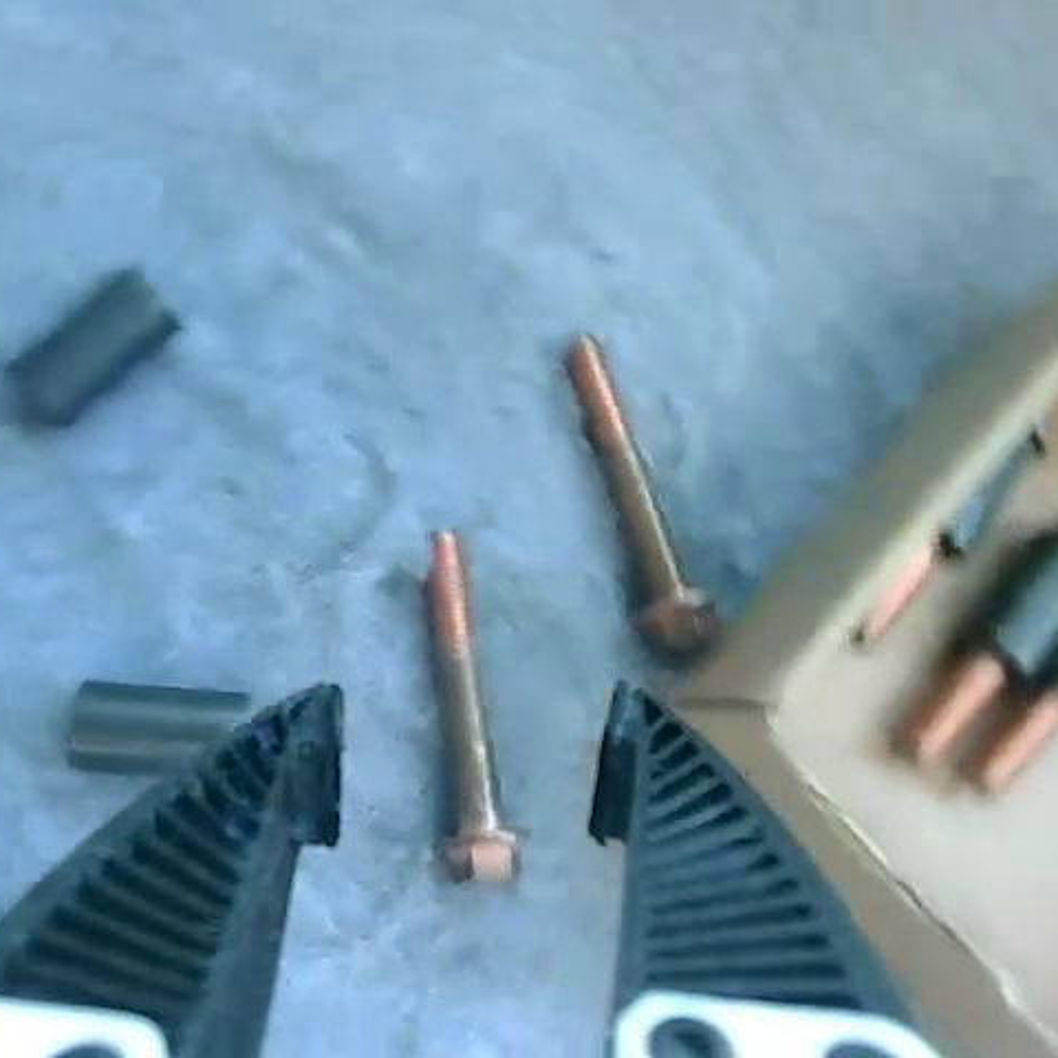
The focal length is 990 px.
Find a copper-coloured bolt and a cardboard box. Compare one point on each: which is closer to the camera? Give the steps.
Copper-coloured bolt: pixel (477, 854), depth ≈ 20.4 cm
Cardboard box: pixel (973, 891), depth ≈ 23.2 cm
Comparison: 20.4 < 23.2
Closer to the camera: copper-coloured bolt
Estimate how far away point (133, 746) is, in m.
0.19
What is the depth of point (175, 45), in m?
0.23
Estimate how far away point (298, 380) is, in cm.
22.7
